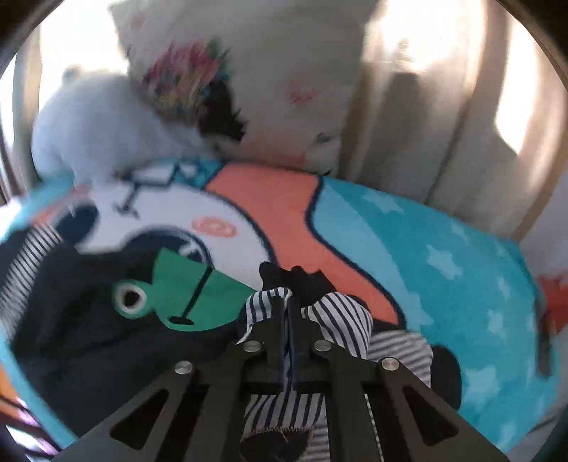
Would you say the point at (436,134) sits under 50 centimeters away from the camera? Yes.
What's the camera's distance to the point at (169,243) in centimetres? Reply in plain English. Approximately 19.4 centimeters.
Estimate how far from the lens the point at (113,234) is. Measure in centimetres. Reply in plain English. Maybe 19.1 centimeters.
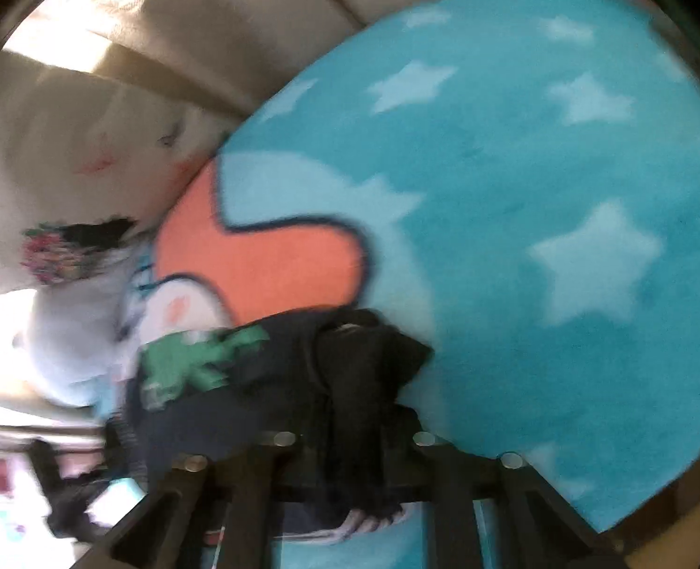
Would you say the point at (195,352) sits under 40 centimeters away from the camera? Yes.
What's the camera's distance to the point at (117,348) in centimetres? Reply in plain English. Approximately 31.9 centimeters.
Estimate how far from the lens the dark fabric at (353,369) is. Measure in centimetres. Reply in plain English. Maybe 11.4 centimeters.
